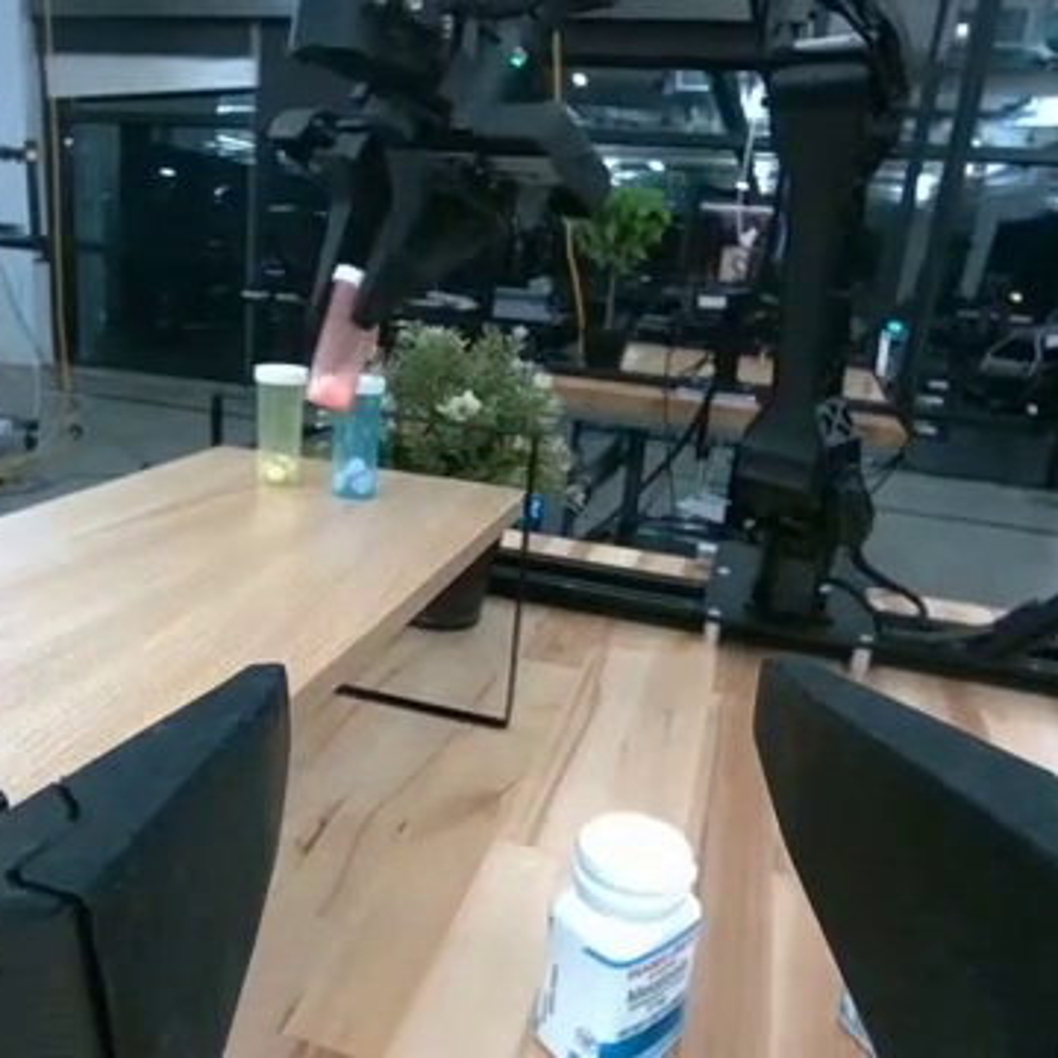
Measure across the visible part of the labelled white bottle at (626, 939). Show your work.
Actual size ≈ 5.1 cm
Endpoints: (546, 926), (694, 951)
Apparent size = √((694 - 546)² + (951 - 926)²) = 150 px
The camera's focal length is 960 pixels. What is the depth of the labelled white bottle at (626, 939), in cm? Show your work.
Depth = focal length · actual size / apparent size = 960 · 5.1 / 150 = 32.6 cm
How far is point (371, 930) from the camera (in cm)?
40.1
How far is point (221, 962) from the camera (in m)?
0.083
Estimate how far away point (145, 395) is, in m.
4.419
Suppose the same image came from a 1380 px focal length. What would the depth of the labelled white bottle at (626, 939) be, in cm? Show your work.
Depth = focal length · actual size / apparent size = 1380 · 5.1 / 150 = 46.9 cm
